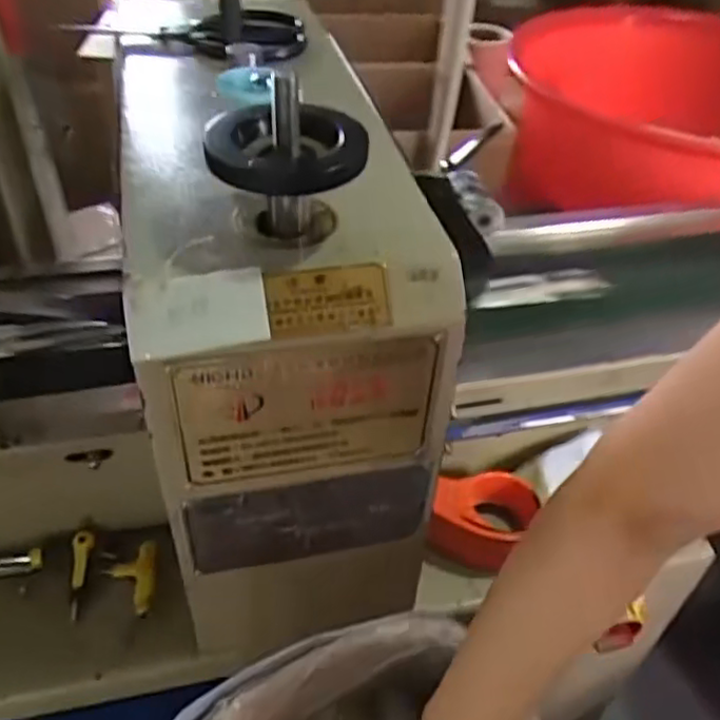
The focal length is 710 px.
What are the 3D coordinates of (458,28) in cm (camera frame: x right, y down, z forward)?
(15.7, -52.8, 115.4)

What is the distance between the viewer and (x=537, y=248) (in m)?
0.93

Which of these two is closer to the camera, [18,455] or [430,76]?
[18,455]

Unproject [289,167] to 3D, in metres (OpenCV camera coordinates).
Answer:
(-0.039, -0.107, 0.399)

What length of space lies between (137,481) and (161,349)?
313 millimetres

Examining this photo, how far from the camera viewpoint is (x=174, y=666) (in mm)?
646

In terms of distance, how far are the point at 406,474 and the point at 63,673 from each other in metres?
0.38

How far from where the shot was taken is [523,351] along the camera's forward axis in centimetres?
75.7

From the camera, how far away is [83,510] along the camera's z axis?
0.69 m

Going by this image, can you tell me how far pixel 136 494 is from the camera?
69.2cm

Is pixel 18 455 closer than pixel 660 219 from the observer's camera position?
Yes

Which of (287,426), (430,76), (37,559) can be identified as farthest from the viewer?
(430,76)

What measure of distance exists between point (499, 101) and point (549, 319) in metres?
0.80

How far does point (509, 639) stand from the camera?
0.41m

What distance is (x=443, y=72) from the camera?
3.926ft

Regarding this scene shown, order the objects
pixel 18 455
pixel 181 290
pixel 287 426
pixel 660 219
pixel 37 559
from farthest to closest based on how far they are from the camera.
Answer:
pixel 660 219 > pixel 37 559 > pixel 18 455 > pixel 287 426 > pixel 181 290

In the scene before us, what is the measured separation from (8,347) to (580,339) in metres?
0.59

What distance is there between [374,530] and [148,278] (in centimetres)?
28.8

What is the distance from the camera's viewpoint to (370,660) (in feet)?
1.66

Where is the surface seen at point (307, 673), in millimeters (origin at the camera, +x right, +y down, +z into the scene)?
(-37, 219, 494)

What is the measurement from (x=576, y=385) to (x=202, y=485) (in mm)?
435

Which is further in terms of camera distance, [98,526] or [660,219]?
[660,219]

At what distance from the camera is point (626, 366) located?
756 millimetres
